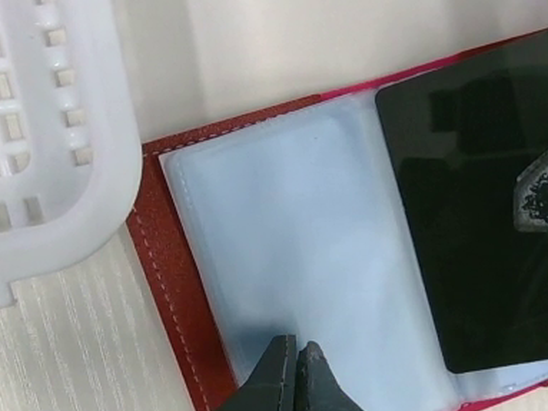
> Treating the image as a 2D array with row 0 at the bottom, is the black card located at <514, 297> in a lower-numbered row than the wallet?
Yes.
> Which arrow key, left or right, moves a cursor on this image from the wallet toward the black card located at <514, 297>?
Right.
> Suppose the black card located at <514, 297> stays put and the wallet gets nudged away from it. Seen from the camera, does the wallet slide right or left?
Left.
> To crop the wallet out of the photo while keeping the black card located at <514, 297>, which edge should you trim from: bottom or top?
Top.
